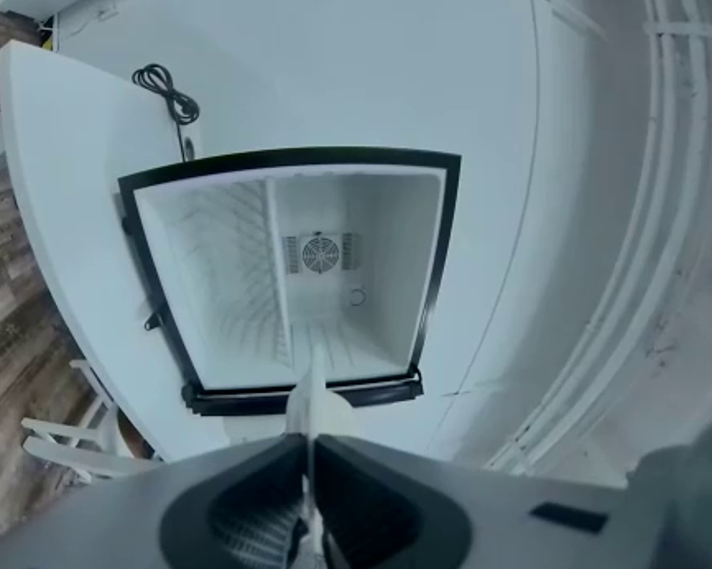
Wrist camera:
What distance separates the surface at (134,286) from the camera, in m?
0.277 m
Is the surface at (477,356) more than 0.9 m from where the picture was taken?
yep
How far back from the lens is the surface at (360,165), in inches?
11.9 in
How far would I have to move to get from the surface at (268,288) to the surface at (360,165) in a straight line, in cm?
37.1 cm
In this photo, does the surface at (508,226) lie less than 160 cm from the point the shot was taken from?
yep
